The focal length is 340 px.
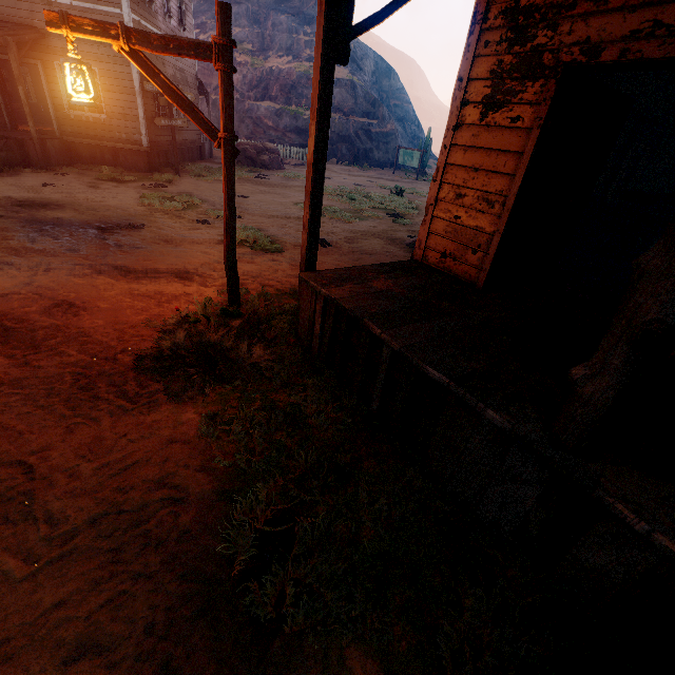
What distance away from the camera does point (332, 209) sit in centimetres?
1239

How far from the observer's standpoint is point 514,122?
354cm

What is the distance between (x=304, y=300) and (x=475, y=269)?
2.18m

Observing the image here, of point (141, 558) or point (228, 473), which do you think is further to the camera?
point (228, 473)

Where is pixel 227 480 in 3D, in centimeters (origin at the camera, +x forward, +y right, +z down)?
(266, -87, 113)

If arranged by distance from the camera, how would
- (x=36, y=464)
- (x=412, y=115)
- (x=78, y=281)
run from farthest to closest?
(x=412, y=115), (x=78, y=281), (x=36, y=464)

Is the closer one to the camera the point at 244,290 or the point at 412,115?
the point at 244,290

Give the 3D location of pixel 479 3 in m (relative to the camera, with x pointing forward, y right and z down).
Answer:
(3.56, 1.50, -3.52)

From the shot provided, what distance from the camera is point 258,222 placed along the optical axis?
986 centimetres

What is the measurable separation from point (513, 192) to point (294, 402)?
320 centimetres

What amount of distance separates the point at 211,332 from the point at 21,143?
13690mm

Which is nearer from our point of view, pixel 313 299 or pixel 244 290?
pixel 313 299

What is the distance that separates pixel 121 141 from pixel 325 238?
10414mm

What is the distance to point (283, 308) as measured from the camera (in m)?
5.02

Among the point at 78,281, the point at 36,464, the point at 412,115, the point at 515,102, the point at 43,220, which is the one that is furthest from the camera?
the point at 412,115

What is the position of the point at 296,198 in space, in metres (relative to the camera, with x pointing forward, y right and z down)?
(13.81, -1.66, -5.68)

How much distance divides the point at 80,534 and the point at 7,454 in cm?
104

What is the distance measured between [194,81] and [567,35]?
21282 millimetres

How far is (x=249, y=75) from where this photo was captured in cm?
3162

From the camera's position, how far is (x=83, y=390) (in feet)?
10.8

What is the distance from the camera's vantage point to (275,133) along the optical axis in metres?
28.1

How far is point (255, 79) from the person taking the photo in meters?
31.7

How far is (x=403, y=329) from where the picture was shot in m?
3.03
